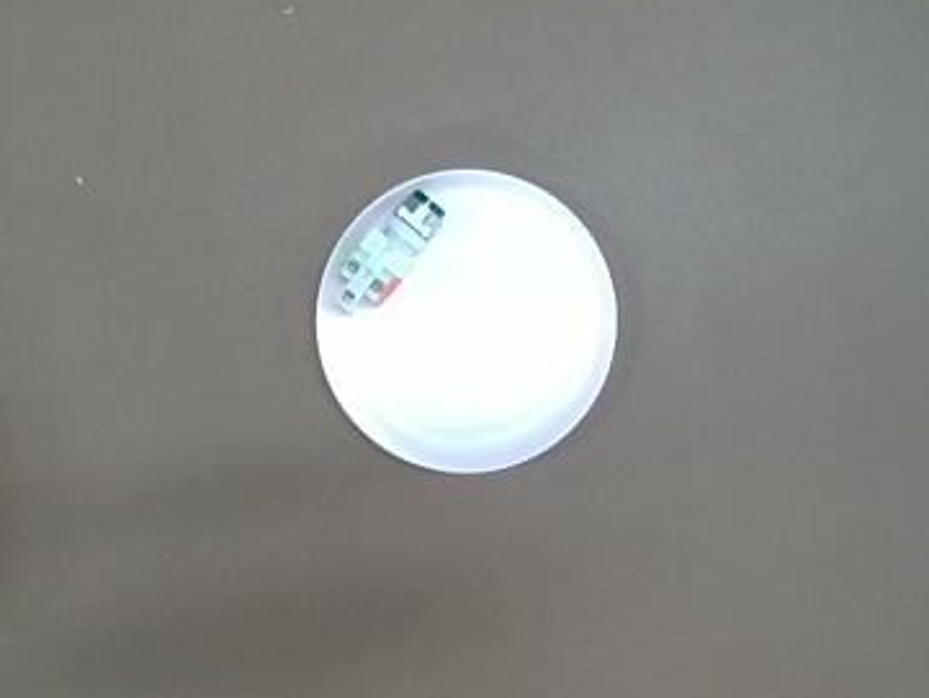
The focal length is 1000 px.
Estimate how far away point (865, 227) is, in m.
0.607
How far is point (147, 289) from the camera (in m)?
0.631
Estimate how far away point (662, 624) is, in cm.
65.1
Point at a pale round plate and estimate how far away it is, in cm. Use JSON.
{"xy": [482, 361], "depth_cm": 62.6}
